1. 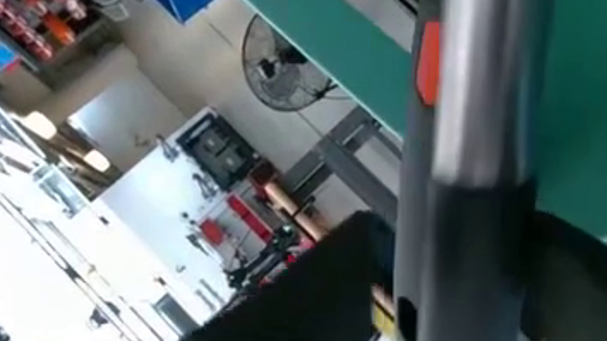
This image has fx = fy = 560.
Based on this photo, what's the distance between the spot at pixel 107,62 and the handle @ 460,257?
5.37 m
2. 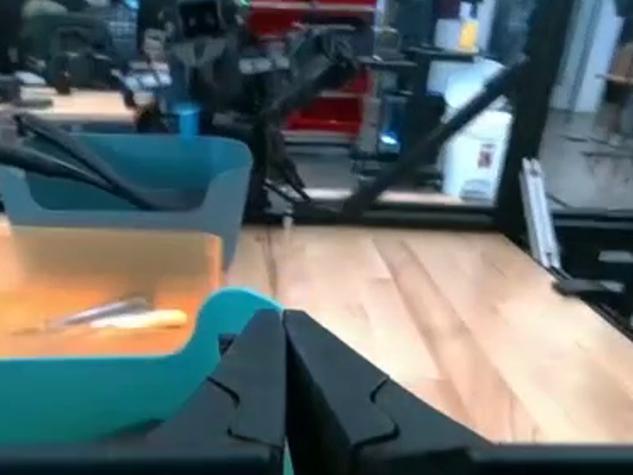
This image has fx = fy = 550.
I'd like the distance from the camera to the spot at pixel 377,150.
3.82 m
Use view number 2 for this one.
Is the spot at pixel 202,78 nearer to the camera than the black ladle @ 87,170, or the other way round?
the spot at pixel 202,78
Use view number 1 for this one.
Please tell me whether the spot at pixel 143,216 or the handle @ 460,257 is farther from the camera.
the spot at pixel 143,216
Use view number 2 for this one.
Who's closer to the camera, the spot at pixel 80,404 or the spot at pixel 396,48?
the spot at pixel 80,404
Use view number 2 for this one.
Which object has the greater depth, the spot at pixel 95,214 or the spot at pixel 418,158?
the spot at pixel 418,158
